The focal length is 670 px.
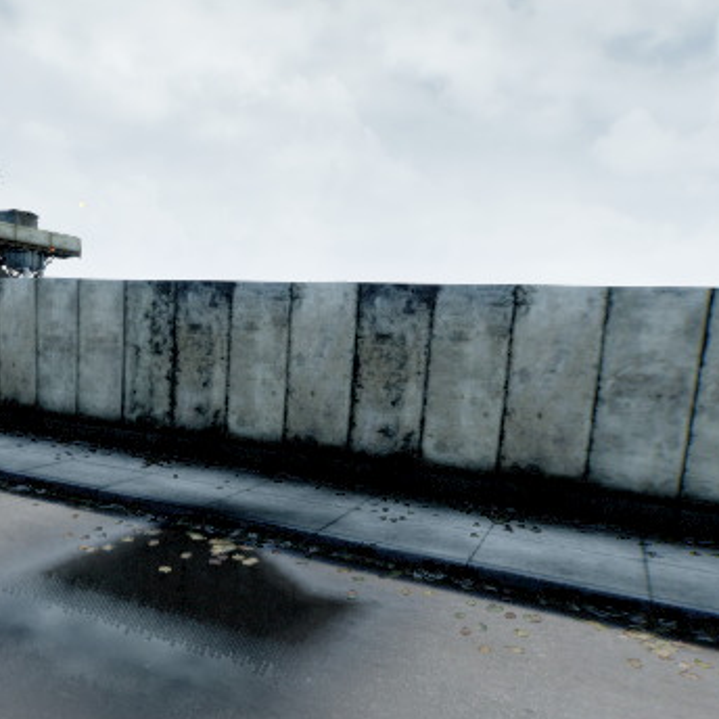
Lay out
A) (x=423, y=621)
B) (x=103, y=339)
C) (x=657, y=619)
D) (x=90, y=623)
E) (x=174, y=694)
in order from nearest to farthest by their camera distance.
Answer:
(x=174, y=694), (x=90, y=623), (x=423, y=621), (x=657, y=619), (x=103, y=339)

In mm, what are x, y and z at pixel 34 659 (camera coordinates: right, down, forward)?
(-2656, 2455, 4873)

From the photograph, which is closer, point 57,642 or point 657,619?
point 57,642

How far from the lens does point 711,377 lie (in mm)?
9961

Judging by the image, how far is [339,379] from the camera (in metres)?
11.6

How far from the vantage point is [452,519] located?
32.5ft

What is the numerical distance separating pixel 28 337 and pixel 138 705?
11491 millimetres

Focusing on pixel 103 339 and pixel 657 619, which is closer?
pixel 657 619

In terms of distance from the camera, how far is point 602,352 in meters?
10.4

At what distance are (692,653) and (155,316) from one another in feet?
33.2

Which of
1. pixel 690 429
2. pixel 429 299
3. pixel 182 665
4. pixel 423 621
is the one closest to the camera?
pixel 182 665

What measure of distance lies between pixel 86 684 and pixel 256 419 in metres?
7.66

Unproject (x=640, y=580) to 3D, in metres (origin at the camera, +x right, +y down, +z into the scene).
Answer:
(3.12, 2.56, 8.00)

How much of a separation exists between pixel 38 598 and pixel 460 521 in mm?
5982

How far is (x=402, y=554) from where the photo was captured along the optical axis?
8188mm

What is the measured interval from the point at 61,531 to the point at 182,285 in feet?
19.1

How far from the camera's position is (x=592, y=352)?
1041 cm

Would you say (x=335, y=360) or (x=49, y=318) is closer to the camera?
(x=335, y=360)

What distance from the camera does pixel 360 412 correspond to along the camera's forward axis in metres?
11.5

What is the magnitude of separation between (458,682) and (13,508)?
22.4 feet

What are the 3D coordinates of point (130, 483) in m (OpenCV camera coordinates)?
(-3.73, 2.03, 10.25)

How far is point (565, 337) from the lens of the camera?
34.5ft

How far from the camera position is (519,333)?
10.7 m
